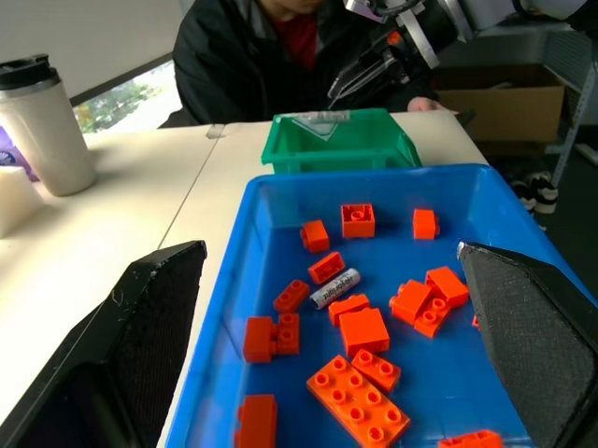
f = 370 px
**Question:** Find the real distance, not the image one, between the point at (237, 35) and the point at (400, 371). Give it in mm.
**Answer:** Roughly 736 millimeters.

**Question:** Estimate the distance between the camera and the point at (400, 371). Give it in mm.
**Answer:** Roughly 233 millimeters.

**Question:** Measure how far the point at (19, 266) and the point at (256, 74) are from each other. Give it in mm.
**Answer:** Roughly 576 millimeters.

